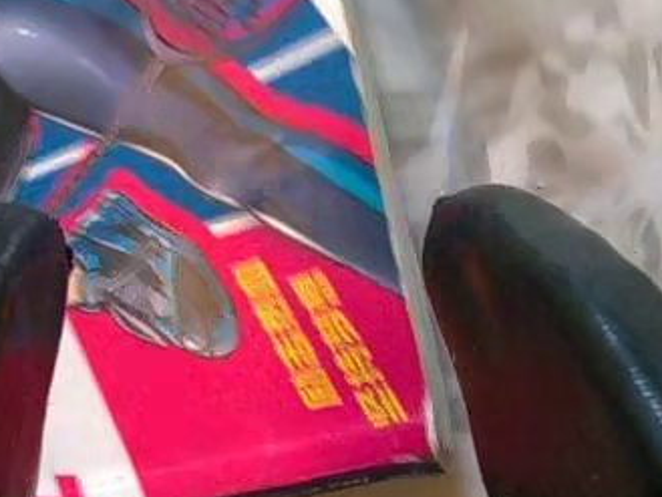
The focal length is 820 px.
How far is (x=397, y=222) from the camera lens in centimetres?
13.4

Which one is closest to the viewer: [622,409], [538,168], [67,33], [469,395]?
[622,409]

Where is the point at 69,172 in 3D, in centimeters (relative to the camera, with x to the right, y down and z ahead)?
(-5.1, -1.5, 15.5)

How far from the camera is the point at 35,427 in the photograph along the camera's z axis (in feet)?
0.259

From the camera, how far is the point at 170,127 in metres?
0.149

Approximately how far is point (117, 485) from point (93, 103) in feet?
0.242

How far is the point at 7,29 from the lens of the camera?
0.562 feet

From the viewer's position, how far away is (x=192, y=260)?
0.460 feet

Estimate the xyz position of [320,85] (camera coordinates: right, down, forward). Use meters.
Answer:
(-0.002, -0.028, 0.144)

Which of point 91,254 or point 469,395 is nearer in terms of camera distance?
point 469,395

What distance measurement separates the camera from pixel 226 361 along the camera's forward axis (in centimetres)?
13.3

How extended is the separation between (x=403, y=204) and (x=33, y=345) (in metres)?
0.073

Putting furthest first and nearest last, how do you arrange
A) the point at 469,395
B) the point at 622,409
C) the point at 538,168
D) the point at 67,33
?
the point at 67,33 > the point at 538,168 > the point at 469,395 > the point at 622,409

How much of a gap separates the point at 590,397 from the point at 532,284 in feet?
0.043

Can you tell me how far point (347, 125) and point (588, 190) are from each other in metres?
0.040

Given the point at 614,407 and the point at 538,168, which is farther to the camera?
the point at 538,168

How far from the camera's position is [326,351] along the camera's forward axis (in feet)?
0.421

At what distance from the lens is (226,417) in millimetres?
131

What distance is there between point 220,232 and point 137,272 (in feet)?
0.057

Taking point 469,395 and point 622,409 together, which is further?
point 469,395

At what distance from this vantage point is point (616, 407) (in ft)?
0.206

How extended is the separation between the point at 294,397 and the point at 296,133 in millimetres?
46

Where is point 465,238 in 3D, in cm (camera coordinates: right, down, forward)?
(1.5, -0.1, 9.4)
